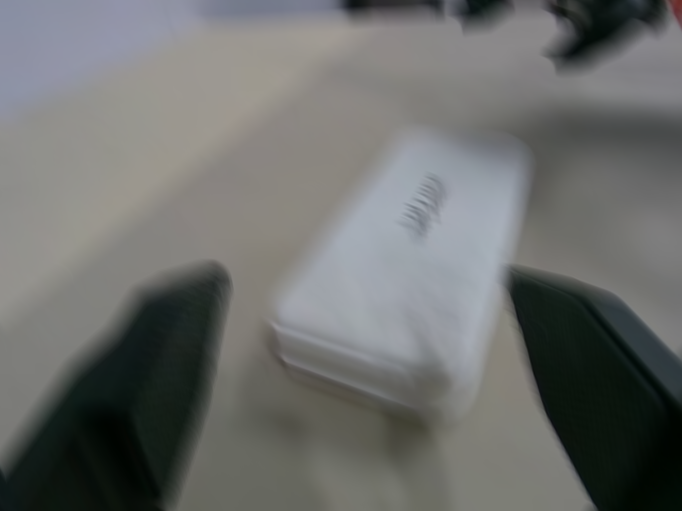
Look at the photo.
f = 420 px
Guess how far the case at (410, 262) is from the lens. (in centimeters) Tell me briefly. That's 18.5cm.
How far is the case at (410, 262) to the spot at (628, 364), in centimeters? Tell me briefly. Straight line: 12.3cm.
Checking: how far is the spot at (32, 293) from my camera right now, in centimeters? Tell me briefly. It's 24.5cm away.
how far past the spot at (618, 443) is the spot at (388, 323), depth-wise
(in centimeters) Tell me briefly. 9.5cm.
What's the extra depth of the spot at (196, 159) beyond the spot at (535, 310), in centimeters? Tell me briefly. The spot at (196, 159) is farther by 27.0cm.
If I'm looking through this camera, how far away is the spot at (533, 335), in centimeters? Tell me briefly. That's 9.2cm.
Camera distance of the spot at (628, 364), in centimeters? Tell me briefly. I'd say 6.3cm.
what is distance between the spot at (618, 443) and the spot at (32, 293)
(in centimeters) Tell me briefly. The distance is about 28.7cm.
